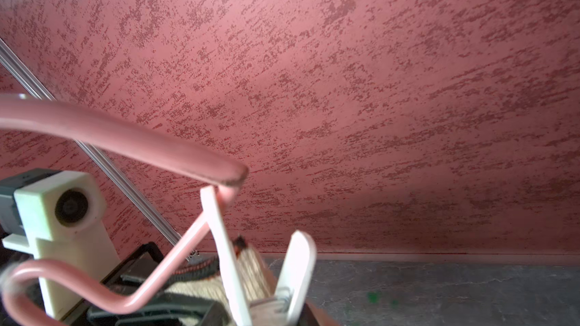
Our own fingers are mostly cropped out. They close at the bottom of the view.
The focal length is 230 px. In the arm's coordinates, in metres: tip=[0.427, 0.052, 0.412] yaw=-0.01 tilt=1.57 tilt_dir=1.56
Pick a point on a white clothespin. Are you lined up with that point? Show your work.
White clothespin: pixel (265, 320)
Where the gripper would land if it went straight down: (259, 317)
Offset right in the image ~ 0.009 m
Offset up in the image ~ -0.010 m
Image right, in the arm's axes = (cos(yaw), sin(yaw)) = (cos(-0.01), sin(-0.01)) = (1.000, -0.010)
Image up, in the arm's axes = (-sin(yaw), cos(yaw)) = (0.010, 1.000)
Move = offset right * image right + offset up * image up = 0.009 * (1.000, -0.010) + (-0.010) * (0.010, 1.000) = (0.009, -0.010) m
New position = tip + move = (0.427, 0.052) + (0.009, -0.010) = (0.436, 0.042) m
Distance to move = sqrt(0.009**2 + (-0.010)**2) = 0.013 m
Lined up (within 0.02 m)? 0.013 < 0.02, so yes
